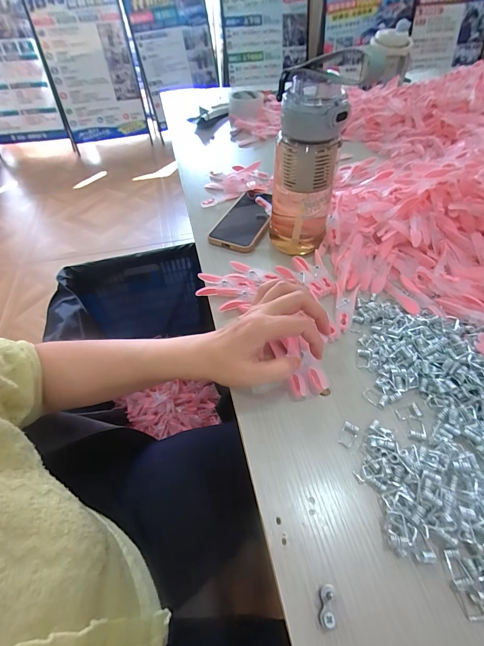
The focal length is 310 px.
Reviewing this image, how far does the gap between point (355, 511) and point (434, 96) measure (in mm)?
839

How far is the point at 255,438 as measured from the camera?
0.991 feet

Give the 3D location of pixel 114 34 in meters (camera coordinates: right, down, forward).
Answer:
(-0.765, -1.733, 1.870)

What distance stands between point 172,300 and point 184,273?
0.484ft

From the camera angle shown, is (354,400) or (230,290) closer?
(354,400)

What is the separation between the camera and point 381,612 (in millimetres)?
220

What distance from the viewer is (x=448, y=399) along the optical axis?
311 millimetres

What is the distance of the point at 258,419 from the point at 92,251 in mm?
1647

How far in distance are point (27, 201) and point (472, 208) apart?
2330mm

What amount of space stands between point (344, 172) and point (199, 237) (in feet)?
1.00

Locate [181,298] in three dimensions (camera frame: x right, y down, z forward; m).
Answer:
(-0.229, -0.093, 1.189)

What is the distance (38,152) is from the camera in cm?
211.8

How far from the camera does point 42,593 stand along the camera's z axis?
0.19 metres

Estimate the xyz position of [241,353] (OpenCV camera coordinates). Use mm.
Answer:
(0, 28, 288)

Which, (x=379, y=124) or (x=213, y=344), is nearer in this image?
(x=213, y=344)

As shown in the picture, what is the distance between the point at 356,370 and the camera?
342mm

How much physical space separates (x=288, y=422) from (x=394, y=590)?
14.3 centimetres

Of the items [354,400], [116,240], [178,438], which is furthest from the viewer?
[116,240]

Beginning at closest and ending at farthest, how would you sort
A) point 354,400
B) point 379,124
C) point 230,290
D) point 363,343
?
point 354,400
point 363,343
point 230,290
point 379,124

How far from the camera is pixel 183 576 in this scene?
45.4 centimetres

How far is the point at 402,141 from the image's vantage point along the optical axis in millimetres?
657

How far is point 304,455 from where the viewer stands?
0.29m

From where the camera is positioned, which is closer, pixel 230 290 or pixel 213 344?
pixel 213 344
